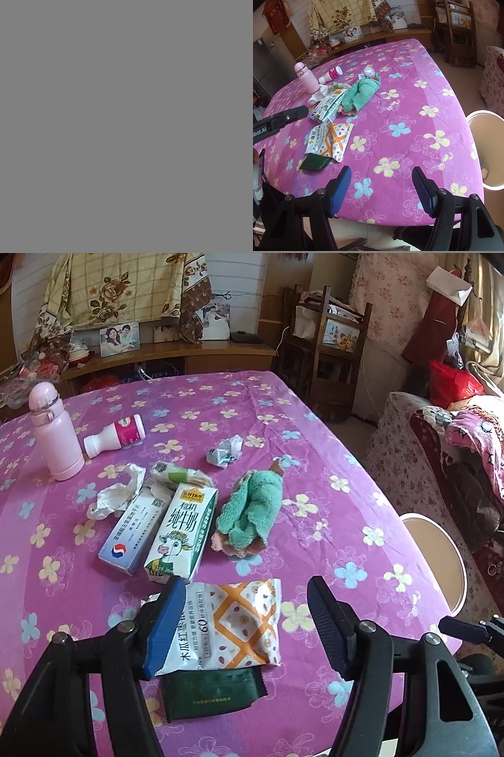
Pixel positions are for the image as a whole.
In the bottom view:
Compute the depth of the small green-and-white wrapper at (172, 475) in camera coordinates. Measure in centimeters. 27.2 centimeters
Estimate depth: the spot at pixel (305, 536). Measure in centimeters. 29.3 centimeters
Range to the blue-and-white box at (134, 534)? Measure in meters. 0.242 meters
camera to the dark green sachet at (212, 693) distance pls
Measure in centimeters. 14.7 centimeters
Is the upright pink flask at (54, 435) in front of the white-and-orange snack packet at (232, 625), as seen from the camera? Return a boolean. false
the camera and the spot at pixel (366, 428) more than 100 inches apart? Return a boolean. false
